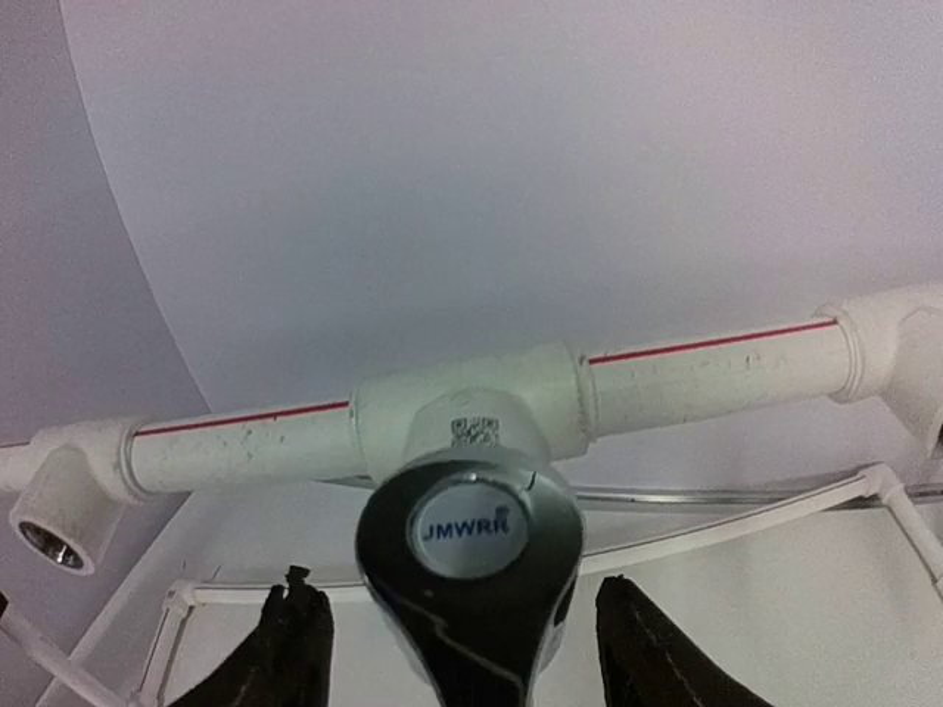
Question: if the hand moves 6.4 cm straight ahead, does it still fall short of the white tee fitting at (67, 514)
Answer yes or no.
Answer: No

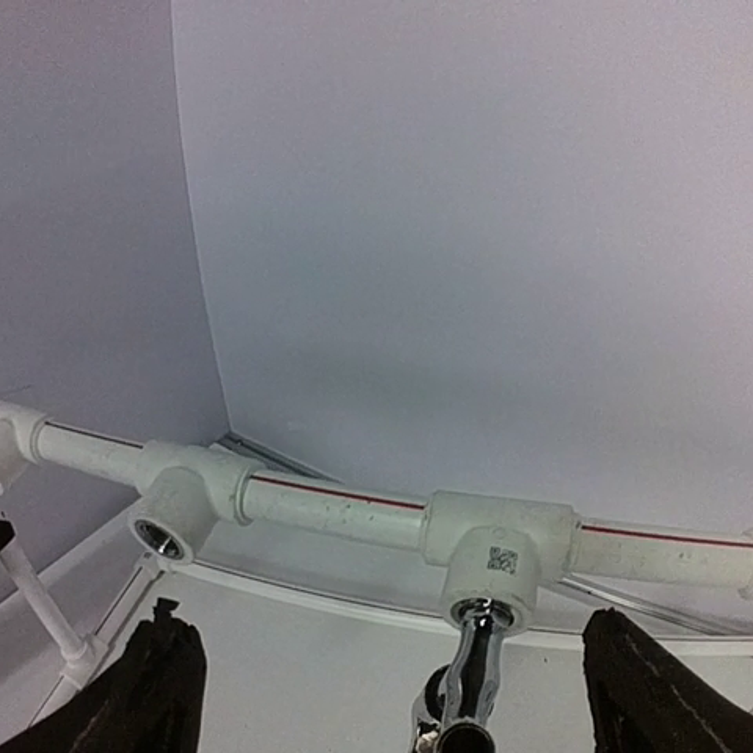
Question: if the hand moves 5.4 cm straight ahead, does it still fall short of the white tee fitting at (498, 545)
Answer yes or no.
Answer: Yes

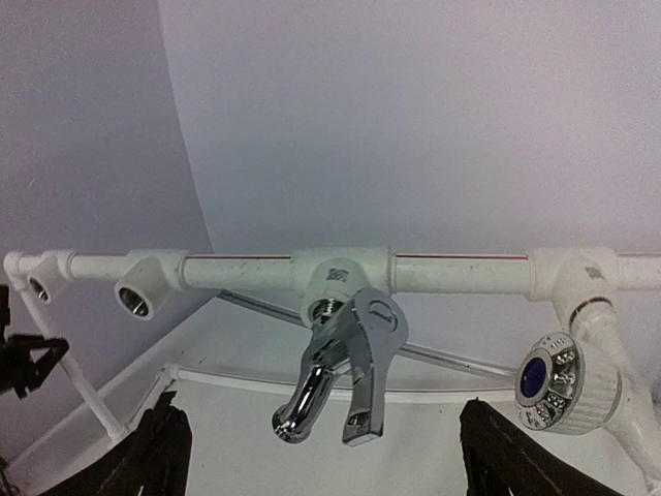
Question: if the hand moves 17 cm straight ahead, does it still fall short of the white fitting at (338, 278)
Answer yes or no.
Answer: No

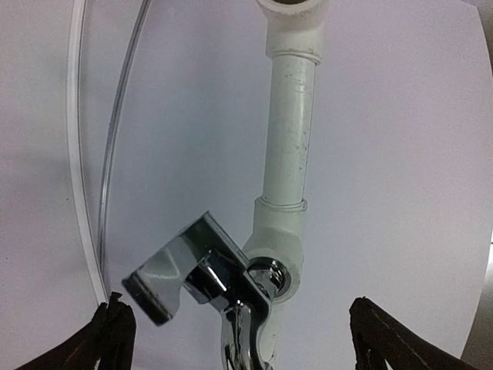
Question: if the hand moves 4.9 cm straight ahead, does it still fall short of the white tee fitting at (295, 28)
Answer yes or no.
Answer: Yes

